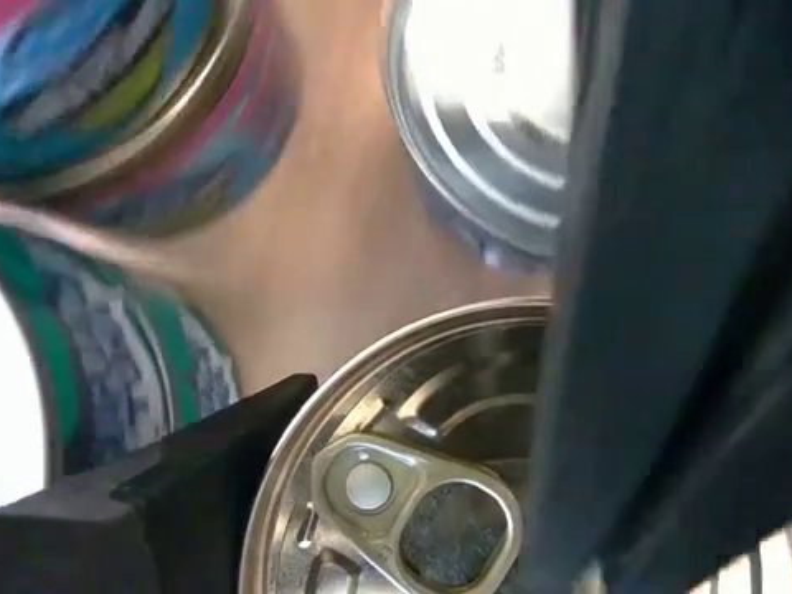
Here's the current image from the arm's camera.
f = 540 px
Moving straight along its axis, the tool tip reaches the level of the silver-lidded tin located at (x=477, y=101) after 0.008 m.
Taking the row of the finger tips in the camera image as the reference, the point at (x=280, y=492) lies below it.
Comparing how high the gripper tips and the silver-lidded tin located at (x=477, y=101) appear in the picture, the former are lower.
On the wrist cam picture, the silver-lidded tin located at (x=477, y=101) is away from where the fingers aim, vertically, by 0.057 m up.
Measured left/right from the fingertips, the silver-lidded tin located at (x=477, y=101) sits 0.009 m left.
